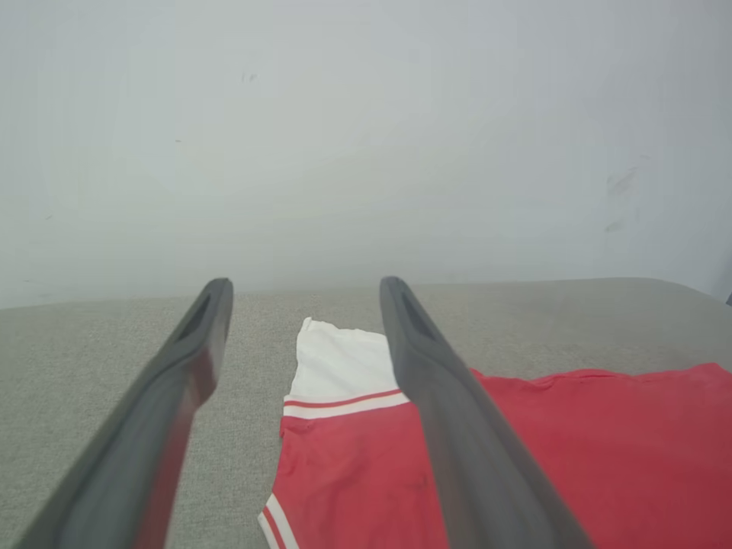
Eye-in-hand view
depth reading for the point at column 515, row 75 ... 626 mm.
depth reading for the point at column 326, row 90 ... 553 mm.
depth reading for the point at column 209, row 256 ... 624 mm.
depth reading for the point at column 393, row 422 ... 300 mm.
